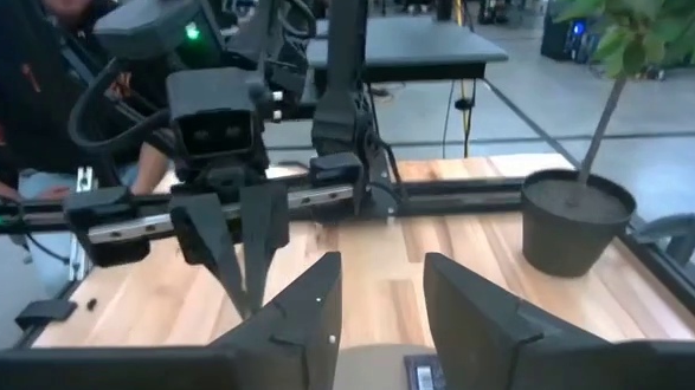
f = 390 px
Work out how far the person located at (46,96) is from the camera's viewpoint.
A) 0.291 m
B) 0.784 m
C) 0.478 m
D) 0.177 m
C)
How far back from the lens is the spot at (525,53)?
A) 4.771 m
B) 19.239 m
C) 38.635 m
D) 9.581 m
A)
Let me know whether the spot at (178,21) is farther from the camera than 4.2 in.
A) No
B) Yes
B)
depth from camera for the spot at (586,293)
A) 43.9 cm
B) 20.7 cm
A)
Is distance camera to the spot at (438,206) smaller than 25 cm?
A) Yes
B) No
B)
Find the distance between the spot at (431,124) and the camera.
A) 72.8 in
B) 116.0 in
B)
